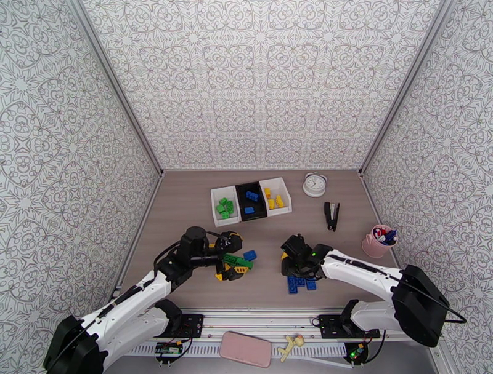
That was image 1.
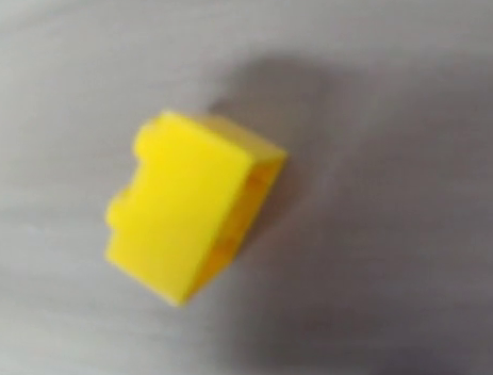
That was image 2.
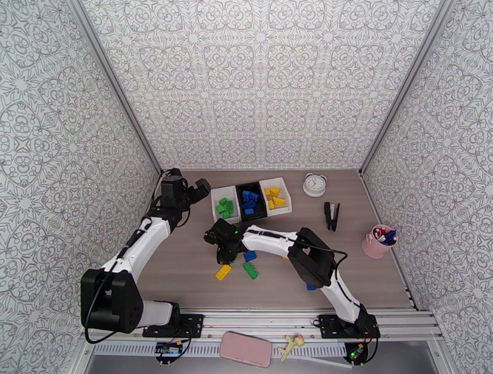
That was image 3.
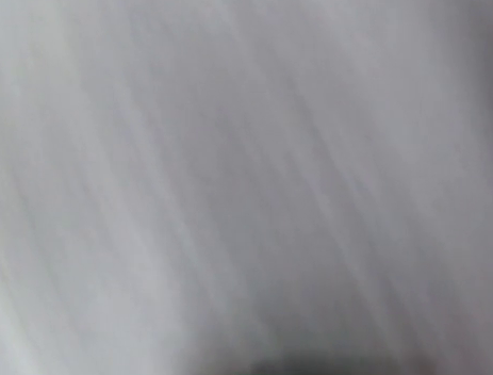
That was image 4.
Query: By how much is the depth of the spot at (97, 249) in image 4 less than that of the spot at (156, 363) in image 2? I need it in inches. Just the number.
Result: 0.8
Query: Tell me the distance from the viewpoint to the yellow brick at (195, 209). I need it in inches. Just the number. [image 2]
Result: 3.0
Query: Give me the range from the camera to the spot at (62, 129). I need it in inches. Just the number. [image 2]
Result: 4.8
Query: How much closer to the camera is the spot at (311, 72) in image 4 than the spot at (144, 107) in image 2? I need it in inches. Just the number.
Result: 0.8
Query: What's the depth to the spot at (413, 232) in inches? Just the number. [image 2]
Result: 3.8
